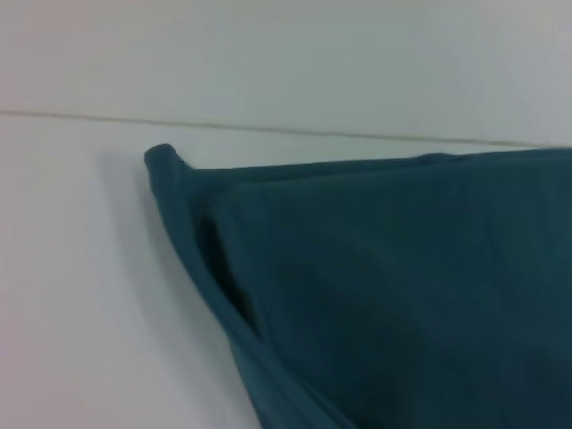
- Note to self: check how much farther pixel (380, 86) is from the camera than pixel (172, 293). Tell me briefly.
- Depth difference is 0.122m.
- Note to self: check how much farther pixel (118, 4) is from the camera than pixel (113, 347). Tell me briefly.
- Depth difference is 0.113m.
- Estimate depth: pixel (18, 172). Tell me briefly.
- That's 0.252m.
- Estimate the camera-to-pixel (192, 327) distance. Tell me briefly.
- I'd say 0.234m.
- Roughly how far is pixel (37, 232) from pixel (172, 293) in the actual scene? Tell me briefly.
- About 0.058m apart.
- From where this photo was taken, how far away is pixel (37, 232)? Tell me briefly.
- I'd estimate 0.239m.
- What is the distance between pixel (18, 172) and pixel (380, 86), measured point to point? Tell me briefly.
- Around 0.207m.
